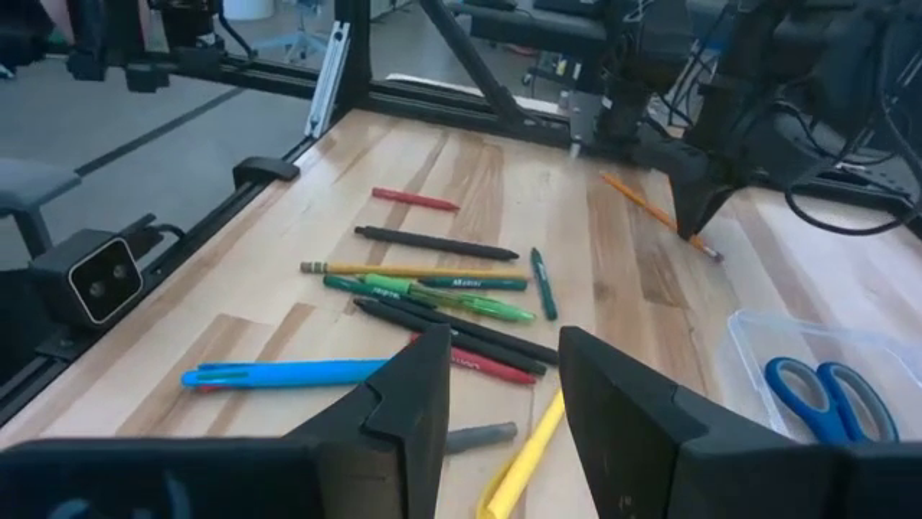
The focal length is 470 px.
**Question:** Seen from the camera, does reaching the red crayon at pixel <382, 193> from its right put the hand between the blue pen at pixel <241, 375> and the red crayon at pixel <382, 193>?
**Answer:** no

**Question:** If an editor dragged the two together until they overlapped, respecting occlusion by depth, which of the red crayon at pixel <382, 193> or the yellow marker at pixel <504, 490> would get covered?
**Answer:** the red crayon

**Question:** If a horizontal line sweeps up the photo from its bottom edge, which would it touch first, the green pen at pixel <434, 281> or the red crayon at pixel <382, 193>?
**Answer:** the green pen

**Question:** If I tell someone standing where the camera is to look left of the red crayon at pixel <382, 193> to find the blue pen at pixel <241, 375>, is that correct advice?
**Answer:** yes

